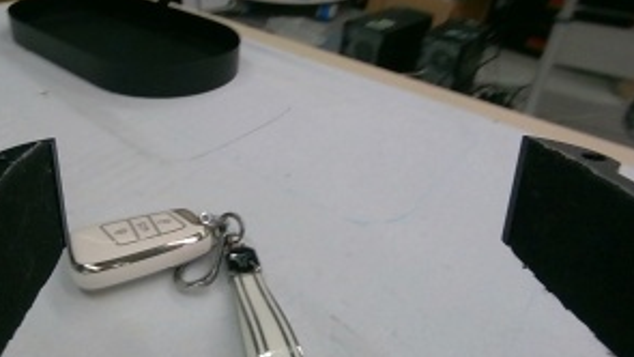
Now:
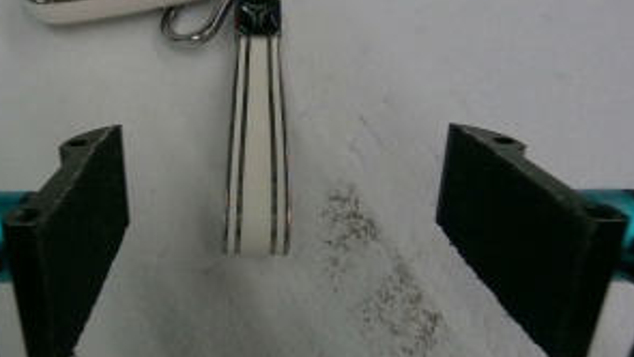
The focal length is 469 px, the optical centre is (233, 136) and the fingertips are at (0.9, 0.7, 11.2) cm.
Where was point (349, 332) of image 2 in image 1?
out of view
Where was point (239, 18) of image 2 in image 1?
[229, 265]
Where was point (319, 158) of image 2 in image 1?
[312, 349]
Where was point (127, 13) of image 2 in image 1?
[148, 274]
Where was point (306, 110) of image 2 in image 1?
[293, 318]
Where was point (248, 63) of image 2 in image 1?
[245, 291]
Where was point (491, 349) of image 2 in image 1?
out of view
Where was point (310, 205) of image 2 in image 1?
out of view
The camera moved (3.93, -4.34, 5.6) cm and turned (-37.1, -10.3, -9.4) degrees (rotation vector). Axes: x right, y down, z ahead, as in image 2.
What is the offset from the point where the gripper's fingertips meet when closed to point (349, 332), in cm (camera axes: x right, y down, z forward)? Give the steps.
Same point in image 1: out of view, so can't triangulate
Depth ≈ 12.9 cm
Right of the camera = (x - centre x) · depth / focal length = (349 - 233) · 12.9 / 469 = 3.2 cm
Down from the camera = (y - centre y) · depth / focal length = (332 - 136) · 12.9 / 469 = 5.4 cm
From the fingertips = (right, down, depth) - fingertips = (3.2, 5.4, 12.9) - (0.9, 0.7, 11.2) = (2.3, 4.7, 1.7) cm
Would the fingertips close on that exact spot? no
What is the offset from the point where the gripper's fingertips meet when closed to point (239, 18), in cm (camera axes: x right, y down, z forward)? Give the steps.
Same point in image 1: (229, 265)
Lens distortion: small
Corrected for the turn = (229, 265) rotated by (37.1, 10.3, 9.4) degrees = (323, -46)
Parallax in x = 323 - 239 = 84 px
Pixels from centre = 323 - 233 = 90 px
Depth = (focal length · move right - pixels from centre · move ahead) / parallax = (469 · 3.93 - 90 · 5.6) / 84 = (1843.17 - 504) / 84 = 1339.17 / 84 = 15.9 cm
Right of the camera = (x - centre x) · depth / focal length = (239 - 233) · 15.9 / 469 = 0.2 cm
Down from the camera = (y - centre y) · depth / focal length = (18 - 136) · 15.9 / 469 = -4.0 cm
From the fingertips = (right, down, depth) - fingertips = (0.2, -4.0, 15.9) - (0.9, 0.7, 11.2) = (-0.7, -4.7, 4.7) cm
Would the fingertips close on that exact spot? no
